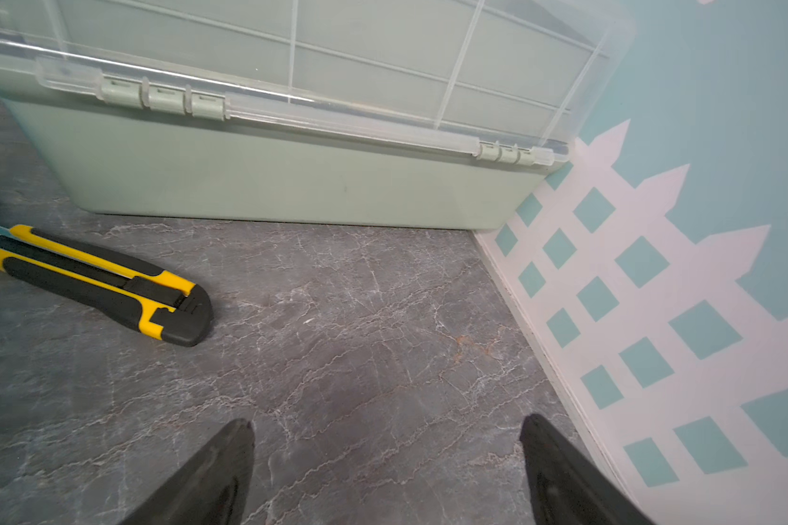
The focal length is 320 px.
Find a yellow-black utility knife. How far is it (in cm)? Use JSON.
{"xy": [150, 300], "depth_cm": 19.8}
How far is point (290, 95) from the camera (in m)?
0.209
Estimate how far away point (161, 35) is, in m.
0.173
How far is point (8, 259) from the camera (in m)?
0.193
